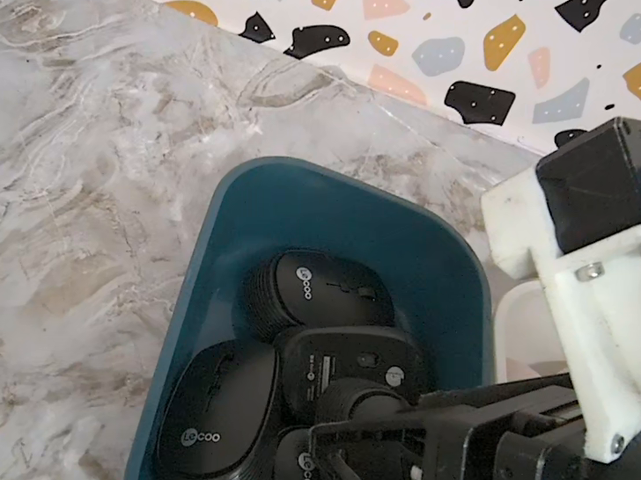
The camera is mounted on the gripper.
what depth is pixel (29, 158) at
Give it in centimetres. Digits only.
37.4
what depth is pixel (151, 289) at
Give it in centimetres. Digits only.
35.1
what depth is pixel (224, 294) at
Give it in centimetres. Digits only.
36.1
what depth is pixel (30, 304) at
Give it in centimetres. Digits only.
31.5
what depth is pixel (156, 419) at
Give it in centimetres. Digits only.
24.4
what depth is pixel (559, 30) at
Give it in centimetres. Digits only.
54.2
